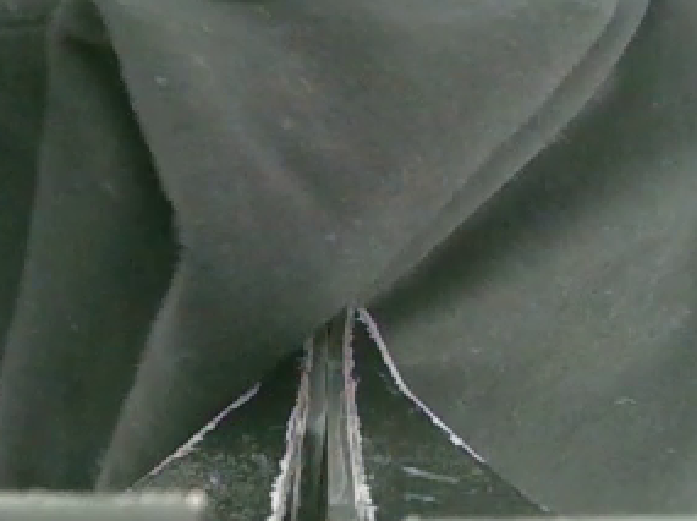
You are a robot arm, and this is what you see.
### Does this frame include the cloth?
Yes.

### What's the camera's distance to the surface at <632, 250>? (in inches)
It's roughly 7.8 inches from the lens.

